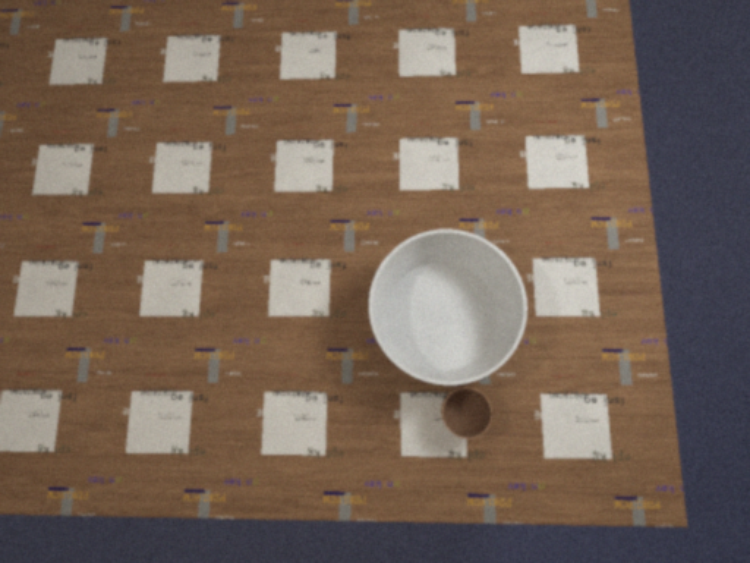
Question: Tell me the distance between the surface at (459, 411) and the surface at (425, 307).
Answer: 14.0 centimeters.

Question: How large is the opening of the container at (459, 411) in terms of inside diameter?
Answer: 5.6 centimeters.

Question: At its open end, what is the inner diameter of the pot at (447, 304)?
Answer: 17.5 centimeters.

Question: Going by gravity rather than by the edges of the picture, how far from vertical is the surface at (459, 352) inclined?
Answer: 90°.

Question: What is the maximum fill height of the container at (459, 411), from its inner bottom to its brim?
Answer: 4.4 centimeters.

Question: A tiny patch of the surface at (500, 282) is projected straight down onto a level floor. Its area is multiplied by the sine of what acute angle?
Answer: 13°.

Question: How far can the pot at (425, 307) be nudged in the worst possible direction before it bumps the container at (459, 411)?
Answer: 0.7 centimeters.

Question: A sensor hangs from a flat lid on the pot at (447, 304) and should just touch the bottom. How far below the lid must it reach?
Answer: 8.3 centimeters.

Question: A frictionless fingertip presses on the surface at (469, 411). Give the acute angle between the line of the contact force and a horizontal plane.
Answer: 90°.

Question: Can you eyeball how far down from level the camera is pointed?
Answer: 78°.

